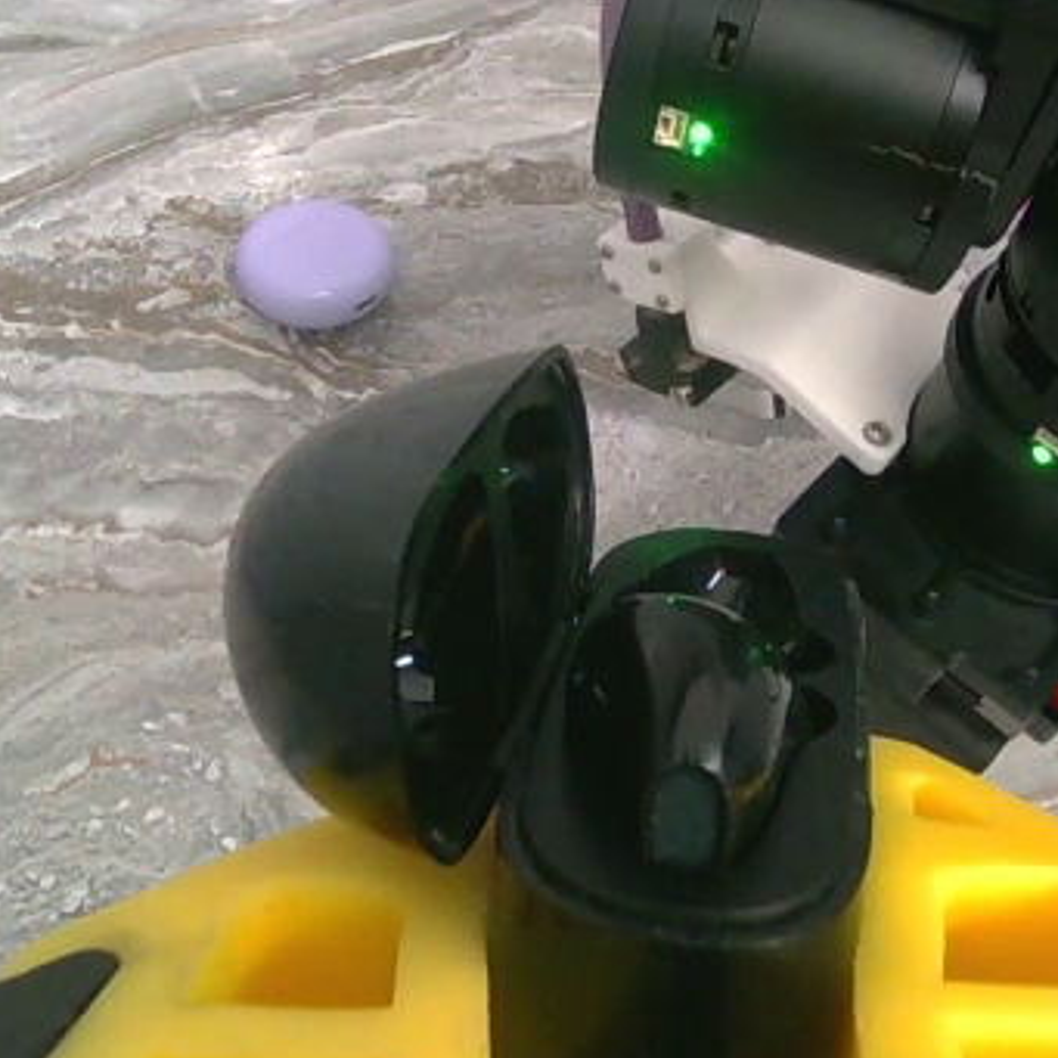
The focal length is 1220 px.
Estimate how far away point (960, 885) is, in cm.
6.6
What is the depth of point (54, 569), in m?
0.318
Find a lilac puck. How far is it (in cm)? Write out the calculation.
Position in the image: (314, 262)
Edges: (237, 266), (395, 266)
Size in pixels = 395 − 237 = 158 px
True size ≈ 4.9 cm
Depth = focal length × true size ÷ size in pixels = 1220 × 4.9 ÷ 158 = 37.8 cm
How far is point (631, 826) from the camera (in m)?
0.062
